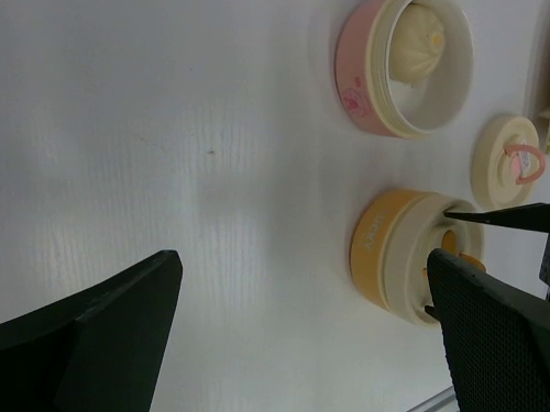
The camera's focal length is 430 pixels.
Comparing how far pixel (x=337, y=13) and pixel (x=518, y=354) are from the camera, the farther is pixel (x=337, y=13).
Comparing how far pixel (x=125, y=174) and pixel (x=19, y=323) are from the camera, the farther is pixel (x=125, y=174).
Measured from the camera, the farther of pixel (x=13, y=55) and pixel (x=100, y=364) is pixel (x=13, y=55).
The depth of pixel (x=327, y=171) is 35.3cm.
